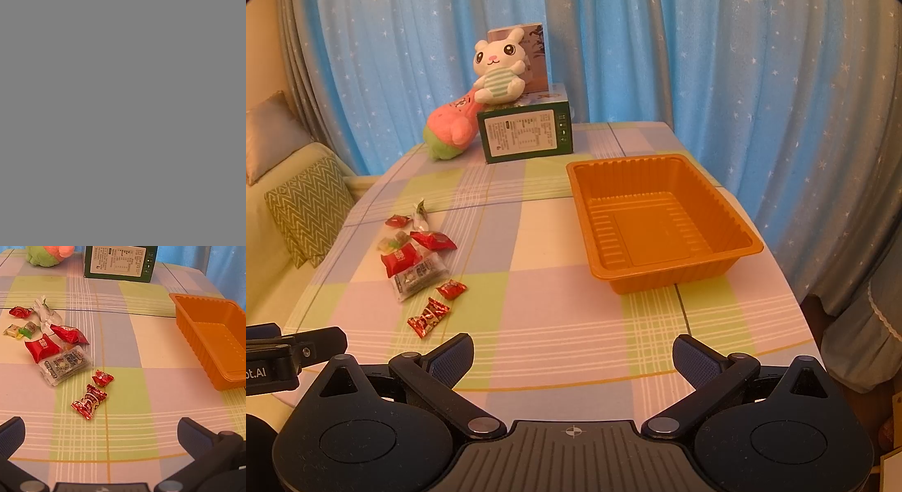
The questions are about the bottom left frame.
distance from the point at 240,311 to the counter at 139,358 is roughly thirty-two centimetres
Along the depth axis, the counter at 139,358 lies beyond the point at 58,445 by fifteen centimetres.
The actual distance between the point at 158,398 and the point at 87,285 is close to thirty-eight centimetres.
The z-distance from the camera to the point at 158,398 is thirty-nine centimetres.
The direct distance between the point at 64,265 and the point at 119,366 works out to forty-six centimetres.
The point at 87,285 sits sixty-one centimetres from the camera.
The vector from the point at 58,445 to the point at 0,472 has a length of twenty-five centimetres.
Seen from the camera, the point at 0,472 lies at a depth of six centimetres.
